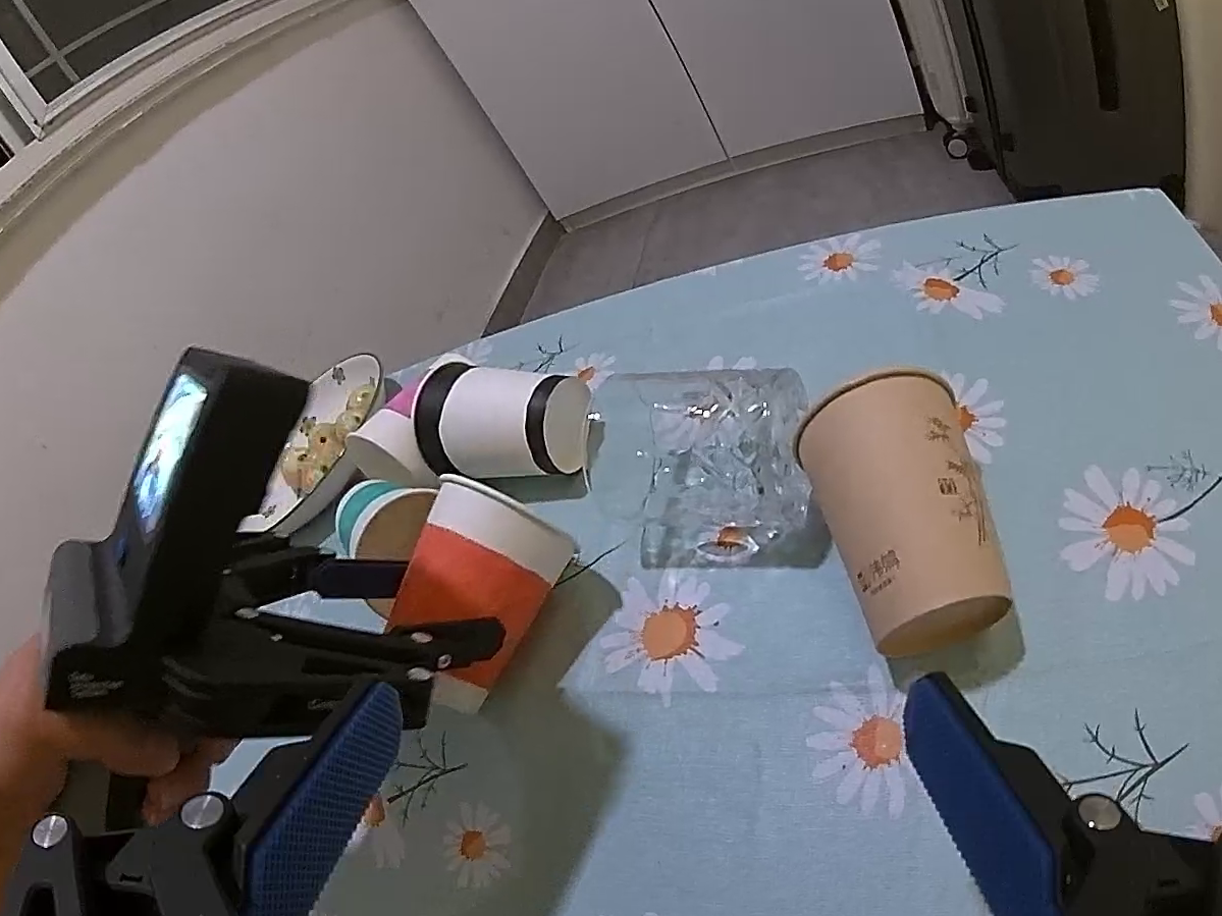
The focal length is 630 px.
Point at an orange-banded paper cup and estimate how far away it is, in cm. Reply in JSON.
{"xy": [482, 557], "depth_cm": 25.7}
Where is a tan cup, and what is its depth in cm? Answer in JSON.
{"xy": [896, 480], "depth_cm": 19.5}
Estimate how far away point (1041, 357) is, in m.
0.258
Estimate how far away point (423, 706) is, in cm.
18.3
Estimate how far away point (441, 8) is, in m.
1.056
